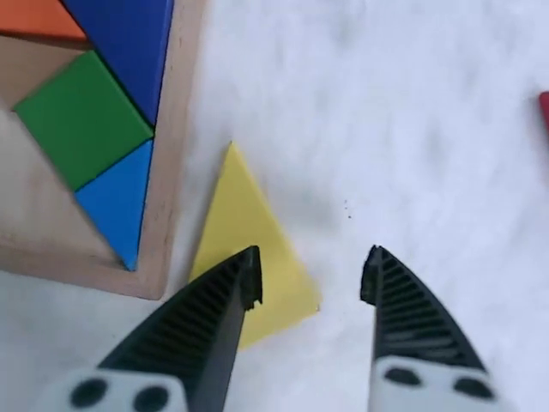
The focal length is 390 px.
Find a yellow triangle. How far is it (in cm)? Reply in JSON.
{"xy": [247, 219], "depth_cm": 13.7}
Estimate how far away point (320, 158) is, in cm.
13.9
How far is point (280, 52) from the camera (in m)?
0.135
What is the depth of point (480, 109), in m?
0.134
